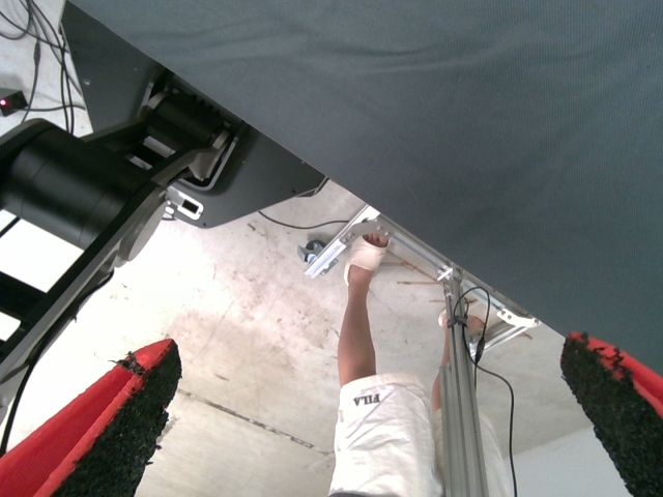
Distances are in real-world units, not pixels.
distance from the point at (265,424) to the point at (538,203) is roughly 187.5 cm
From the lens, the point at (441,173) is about 24.9 cm away.
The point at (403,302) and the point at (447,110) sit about 123.9 cm from each other.
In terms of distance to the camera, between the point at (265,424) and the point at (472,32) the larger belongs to the point at (265,424).
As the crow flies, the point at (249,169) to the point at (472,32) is 75.5 cm.
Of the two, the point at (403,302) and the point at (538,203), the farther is the point at (403,302).
